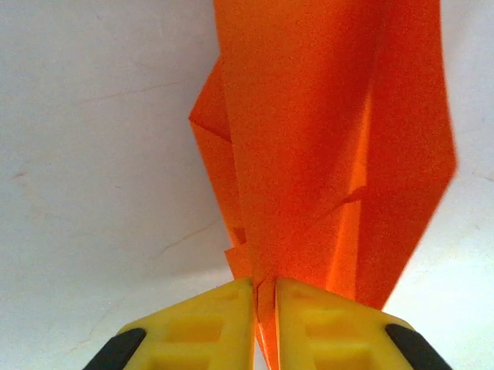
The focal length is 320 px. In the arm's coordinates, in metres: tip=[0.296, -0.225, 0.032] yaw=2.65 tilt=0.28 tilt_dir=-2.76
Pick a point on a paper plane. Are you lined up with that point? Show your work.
Paper plane: pixel (324, 143)
Spot straight below the gripper: (265, 293)
Error right in the picture ≈ 0.021 m
Error up in the picture ≈ 0.042 m
Picture right, in the arm's axes = (cos(yaw), sin(yaw)) = (cos(2.65), sin(2.65)) = (-0.882, 0.472)
Picture up, in the arm's axes = (-sin(yaw), cos(yaw)) = (-0.472, -0.882)
Move = error right × picture right + error up × picture up = 0.021 × (-0.882, 0.472) + 0.042 × (-0.472, -0.882) = (-0.038, -0.027) m
Goal = tip + move = (0.296, -0.225) + (-0.038, -0.027) = (0.258, -0.252) m
Distance to move = √((-0.038)² + (-0.027)²) = 0.047 m
Lined up (within 0.02 m)? 0.047 ≥ 0.02, so no
